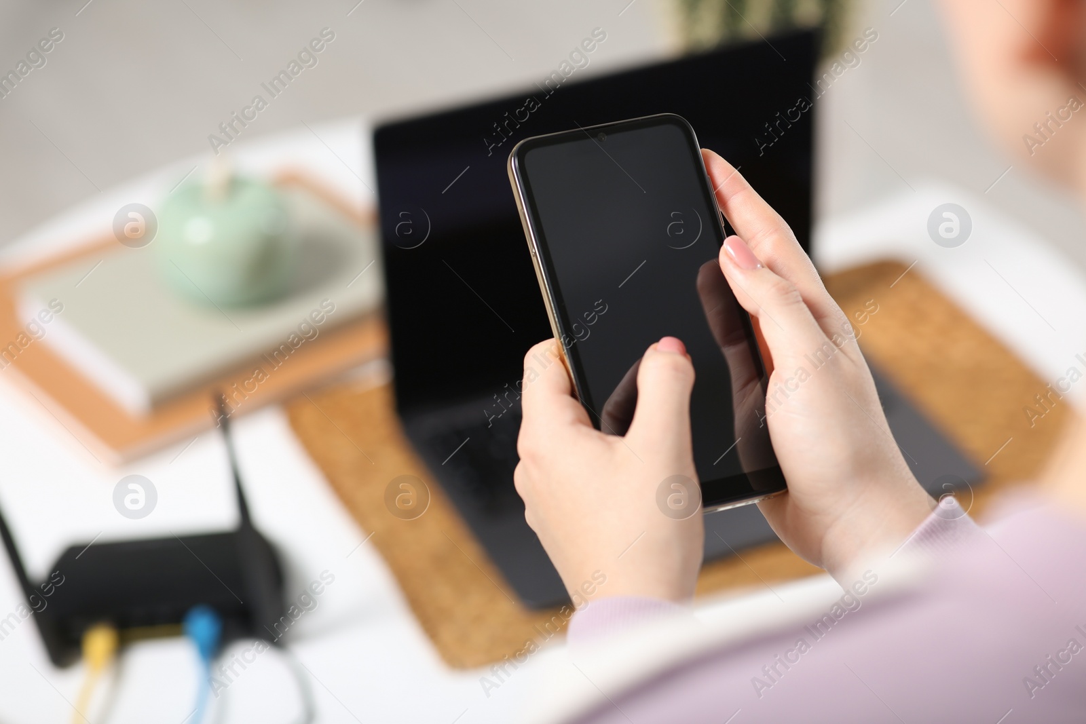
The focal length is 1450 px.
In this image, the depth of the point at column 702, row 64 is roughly 32.3 in.
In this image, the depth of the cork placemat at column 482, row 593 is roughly 30.8 in.
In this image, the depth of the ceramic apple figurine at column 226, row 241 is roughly 35.1 in.
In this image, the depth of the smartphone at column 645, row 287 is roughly 23.3 in.
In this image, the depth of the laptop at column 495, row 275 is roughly 32.7 in.
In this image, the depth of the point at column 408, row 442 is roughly 33.7 in.
